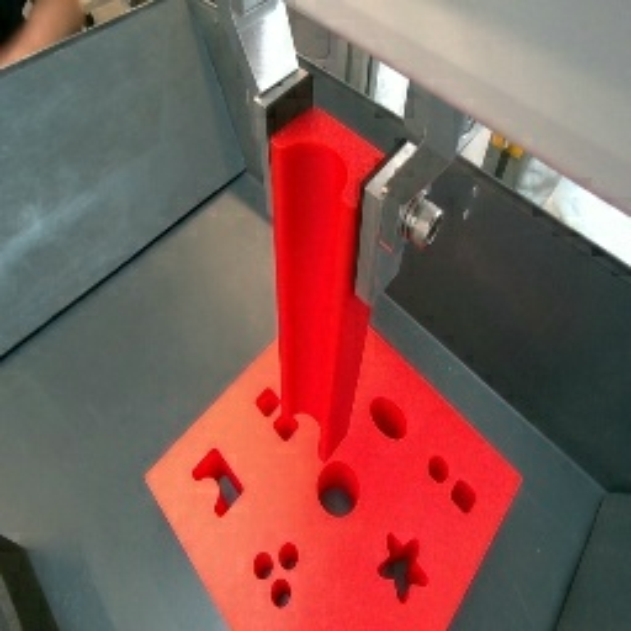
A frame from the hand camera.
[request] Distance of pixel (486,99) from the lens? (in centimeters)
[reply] It's roughly 7.1 cm from the lens.
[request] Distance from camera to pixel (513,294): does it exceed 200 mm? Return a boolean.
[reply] true
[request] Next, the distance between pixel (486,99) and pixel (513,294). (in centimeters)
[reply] 32.0 cm or so.
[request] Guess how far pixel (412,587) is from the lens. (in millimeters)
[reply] I'd estimate 284 mm.
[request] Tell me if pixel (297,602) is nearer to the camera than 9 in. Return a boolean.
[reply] false
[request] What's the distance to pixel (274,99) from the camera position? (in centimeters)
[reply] That's 12.2 cm.
